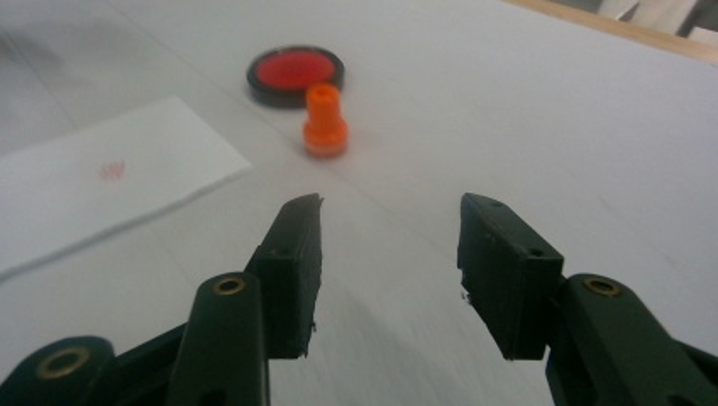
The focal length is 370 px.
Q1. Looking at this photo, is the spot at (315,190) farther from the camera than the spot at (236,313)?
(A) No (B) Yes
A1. B

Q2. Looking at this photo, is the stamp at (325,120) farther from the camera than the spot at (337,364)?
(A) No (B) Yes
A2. B

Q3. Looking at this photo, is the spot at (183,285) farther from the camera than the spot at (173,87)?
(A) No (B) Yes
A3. A

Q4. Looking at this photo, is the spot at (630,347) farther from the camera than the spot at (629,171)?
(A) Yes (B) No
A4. B

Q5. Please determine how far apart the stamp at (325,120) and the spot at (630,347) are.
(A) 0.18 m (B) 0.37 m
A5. A

